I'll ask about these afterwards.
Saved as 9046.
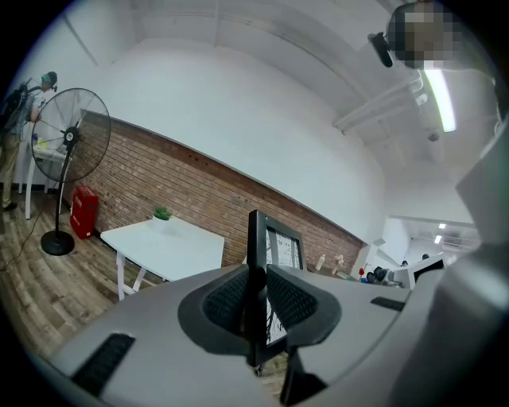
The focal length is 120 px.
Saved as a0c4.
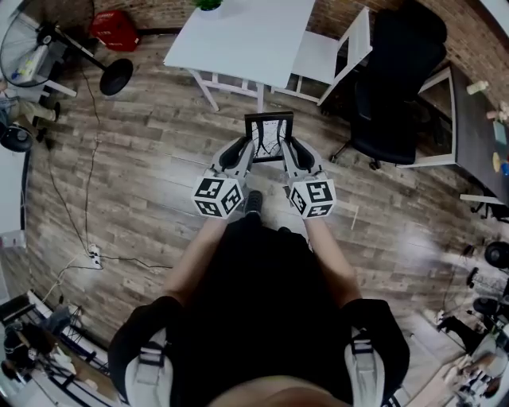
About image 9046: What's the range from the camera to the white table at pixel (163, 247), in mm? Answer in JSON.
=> {"estimate_mm": 525}
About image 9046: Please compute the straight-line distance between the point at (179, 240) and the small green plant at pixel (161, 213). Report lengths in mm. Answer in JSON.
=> {"estimate_mm": 211}
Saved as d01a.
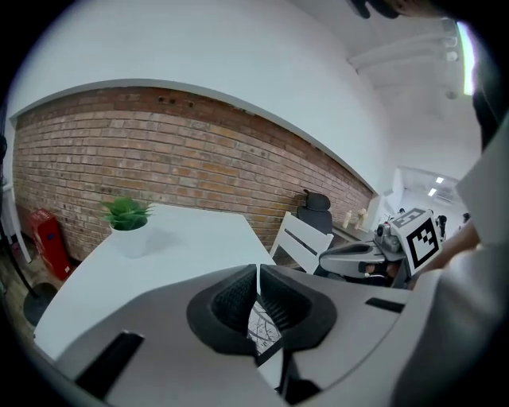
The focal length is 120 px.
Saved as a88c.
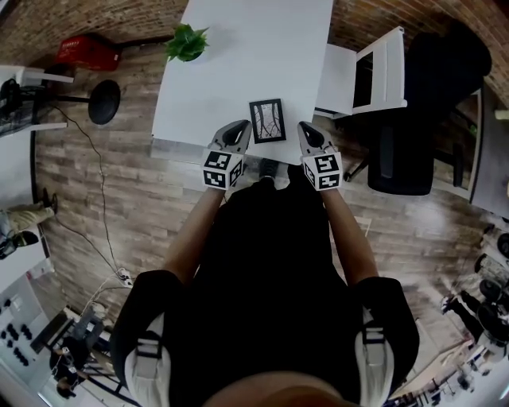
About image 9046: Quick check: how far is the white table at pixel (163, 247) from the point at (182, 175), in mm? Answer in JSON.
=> {"estimate_mm": 798}
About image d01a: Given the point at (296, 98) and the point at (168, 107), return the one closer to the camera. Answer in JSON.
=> {"estimate": "point at (168, 107)"}
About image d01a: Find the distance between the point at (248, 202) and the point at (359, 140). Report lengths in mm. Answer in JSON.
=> {"estimate_mm": 1428}
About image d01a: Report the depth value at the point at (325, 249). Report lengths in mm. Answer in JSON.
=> {"estimate_mm": 526}
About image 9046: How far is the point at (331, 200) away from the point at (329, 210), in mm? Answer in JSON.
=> {"estimate_mm": 136}
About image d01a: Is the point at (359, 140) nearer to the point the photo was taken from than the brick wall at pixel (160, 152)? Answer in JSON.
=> {"estimate": false}
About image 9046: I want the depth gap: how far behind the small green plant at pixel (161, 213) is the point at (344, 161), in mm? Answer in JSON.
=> {"estimate_mm": 841}
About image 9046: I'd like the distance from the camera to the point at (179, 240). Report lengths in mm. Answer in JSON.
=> {"estimate_mm": 687}
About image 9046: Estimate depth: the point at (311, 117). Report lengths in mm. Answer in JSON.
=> {"estimate_mm": 1281}
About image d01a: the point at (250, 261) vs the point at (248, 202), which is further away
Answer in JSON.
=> {"estimate": "point at (248, 202)"}
